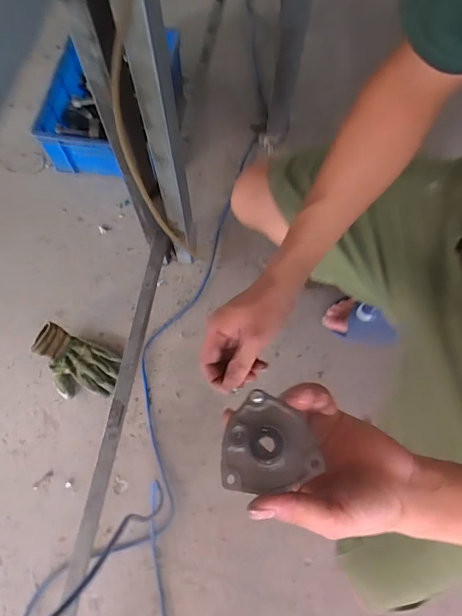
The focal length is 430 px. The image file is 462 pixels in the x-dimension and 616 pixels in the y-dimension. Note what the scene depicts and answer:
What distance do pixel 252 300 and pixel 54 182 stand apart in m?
0.887

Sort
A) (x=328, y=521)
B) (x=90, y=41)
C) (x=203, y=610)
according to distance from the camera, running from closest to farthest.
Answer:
(x=328, y=521) → (x=90, y=41) → (x=203, y=610)

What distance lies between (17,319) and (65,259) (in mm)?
182

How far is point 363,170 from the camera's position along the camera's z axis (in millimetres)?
436

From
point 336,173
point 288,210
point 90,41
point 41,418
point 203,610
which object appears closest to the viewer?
point 336,173

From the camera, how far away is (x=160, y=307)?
1034 mm

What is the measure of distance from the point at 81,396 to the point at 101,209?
0.499m

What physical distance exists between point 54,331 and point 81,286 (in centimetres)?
14.6

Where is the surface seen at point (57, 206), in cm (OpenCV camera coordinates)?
(-44.9, -26.3, 110.6)

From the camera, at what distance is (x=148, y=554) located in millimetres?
840

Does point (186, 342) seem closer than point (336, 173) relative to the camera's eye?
No

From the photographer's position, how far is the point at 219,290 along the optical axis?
3.374 ft

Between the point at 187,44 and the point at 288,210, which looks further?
the point at 187,44

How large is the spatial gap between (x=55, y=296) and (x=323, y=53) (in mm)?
834

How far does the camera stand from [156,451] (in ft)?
2.911

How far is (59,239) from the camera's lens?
107.3cm

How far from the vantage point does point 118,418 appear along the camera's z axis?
0.757 m

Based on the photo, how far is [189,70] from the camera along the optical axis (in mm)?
1329

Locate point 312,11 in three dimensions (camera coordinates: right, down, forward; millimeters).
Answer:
(160, -585, 846)

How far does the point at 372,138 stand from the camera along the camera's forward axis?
0.423 meters

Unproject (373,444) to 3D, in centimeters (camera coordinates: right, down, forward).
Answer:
(10.7, 10.3, 32.3)

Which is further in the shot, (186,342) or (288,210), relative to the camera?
(186,342)

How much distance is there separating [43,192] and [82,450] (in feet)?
2.132
